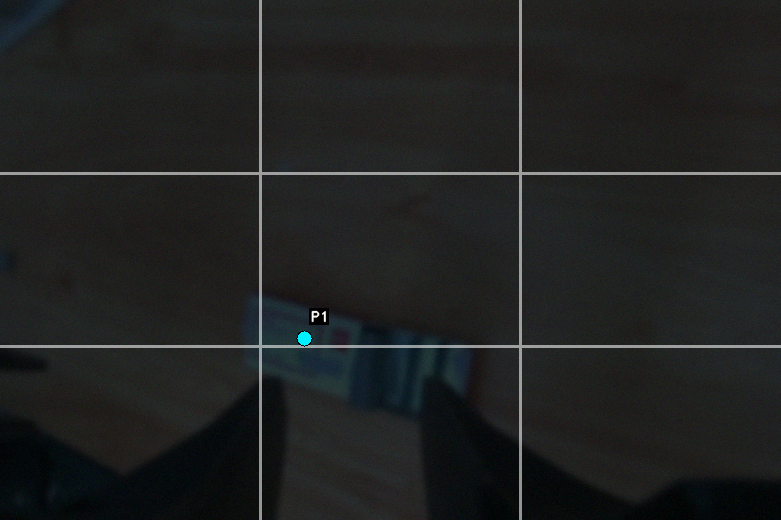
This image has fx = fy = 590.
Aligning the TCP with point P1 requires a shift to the left.
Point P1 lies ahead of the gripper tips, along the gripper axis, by 0.099 meters.
